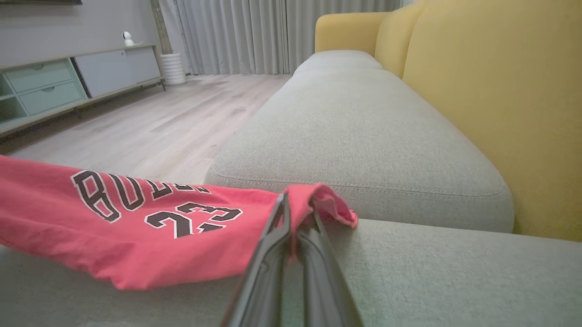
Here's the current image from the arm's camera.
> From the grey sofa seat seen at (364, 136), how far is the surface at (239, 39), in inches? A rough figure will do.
Best guess: 136 in.
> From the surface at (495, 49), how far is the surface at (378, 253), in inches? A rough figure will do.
Best guess: 23 in.
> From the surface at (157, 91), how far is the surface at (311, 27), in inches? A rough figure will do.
Best guess: 83 in.
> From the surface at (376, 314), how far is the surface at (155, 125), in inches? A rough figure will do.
Best guess: 75 in.
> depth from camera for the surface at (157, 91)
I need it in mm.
I'd estimate 2721 mm.
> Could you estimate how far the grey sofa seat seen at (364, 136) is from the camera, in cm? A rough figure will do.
44 cm.
